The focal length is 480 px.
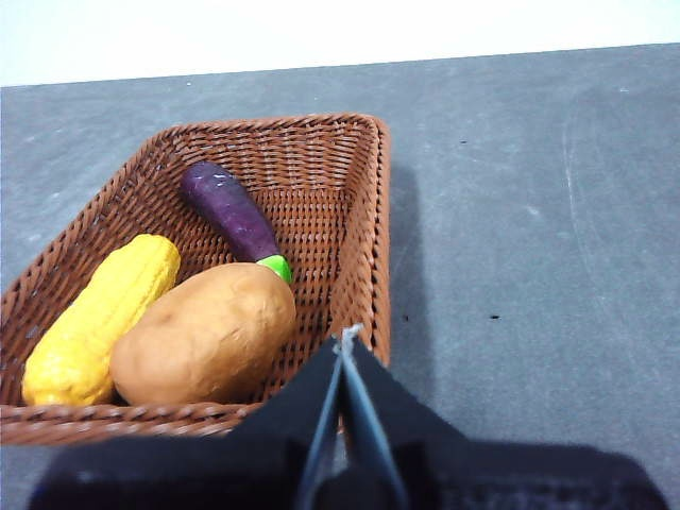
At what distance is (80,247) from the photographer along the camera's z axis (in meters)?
0.286

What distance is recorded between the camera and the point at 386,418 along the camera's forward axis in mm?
85

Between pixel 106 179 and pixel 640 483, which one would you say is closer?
pixel 640 483

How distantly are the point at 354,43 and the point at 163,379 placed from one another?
24.28 inches

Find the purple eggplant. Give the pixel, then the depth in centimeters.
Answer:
(228, 210), 31.4 centimeters

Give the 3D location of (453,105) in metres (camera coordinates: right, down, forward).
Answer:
(0.120, -0.169, 0.549)

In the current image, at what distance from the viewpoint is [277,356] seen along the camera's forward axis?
261mm

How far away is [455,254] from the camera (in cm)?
33.7

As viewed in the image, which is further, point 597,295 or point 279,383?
point 597,295

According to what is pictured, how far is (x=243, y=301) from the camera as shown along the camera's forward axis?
0.720ft

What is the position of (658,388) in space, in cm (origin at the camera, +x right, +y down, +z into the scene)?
(15.4, 6.7, 23.9)

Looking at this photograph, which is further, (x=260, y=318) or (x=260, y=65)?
(x=260, y=65)

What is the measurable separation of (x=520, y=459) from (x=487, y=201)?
0.350 meters

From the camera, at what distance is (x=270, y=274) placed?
24.1cm

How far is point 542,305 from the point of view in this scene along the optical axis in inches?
11.47

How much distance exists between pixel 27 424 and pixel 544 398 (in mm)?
226

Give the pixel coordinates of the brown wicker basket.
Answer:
[361,213]

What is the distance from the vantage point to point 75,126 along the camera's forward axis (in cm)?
60.1

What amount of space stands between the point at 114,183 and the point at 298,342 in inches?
6.95

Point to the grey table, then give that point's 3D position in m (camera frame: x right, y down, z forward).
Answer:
(531, 213), at (0.140, -0.031, 0.368)
